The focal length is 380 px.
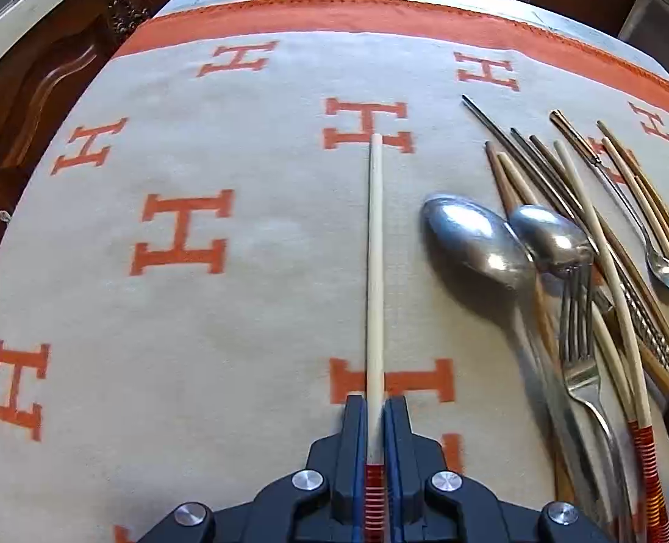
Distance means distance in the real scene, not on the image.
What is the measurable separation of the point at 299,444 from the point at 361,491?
0.05 metres

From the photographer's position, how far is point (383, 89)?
0.21m

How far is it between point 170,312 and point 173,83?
6.68 inches

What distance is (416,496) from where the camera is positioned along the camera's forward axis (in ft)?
0.23

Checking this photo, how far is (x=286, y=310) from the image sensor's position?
14.0 cm

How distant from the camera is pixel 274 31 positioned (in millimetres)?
247

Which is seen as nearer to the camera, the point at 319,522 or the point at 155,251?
the point at 319,522

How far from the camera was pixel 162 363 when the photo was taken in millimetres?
130

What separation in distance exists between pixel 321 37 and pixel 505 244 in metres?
0.21

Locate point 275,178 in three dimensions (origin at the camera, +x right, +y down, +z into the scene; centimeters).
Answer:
(-2.8, -4.3, 17.1)

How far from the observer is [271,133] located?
0.19m

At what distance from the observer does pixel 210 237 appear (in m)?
0.15

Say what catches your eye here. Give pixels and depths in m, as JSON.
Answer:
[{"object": "orange-and-cream cloth", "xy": [186, 328], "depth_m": 0.136}, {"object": "pale chopstick", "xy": [374, 267], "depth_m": 0.148}]

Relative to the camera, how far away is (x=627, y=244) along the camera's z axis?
15.9 centimetres

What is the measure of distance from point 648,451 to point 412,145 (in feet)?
0.60

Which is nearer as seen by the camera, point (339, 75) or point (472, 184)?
point (472, 184)

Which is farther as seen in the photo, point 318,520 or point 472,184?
point 472,184

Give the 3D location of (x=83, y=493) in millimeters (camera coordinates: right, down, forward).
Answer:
(-102, 82, 103)
